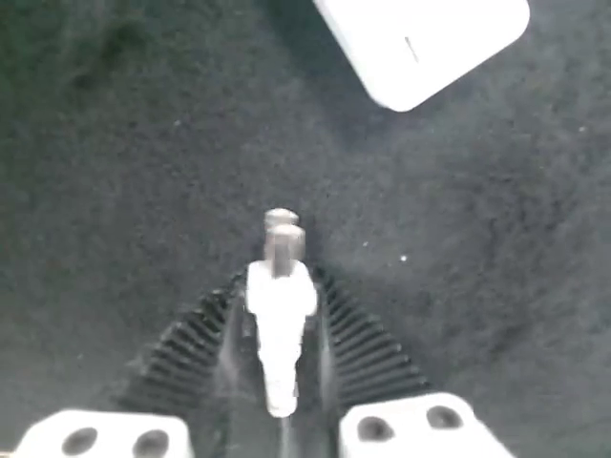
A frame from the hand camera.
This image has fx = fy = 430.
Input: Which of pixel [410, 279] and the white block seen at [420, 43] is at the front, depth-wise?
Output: The white block seen at [420, 43]
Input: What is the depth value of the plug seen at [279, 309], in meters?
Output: Roughly 0.111 m
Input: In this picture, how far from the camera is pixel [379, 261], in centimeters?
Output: Roughly 11.8 cm
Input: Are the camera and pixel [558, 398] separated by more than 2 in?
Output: Yep
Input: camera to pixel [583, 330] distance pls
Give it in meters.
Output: Roughly 0.129 m
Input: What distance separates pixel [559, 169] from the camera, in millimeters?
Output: Roughly 110 mm
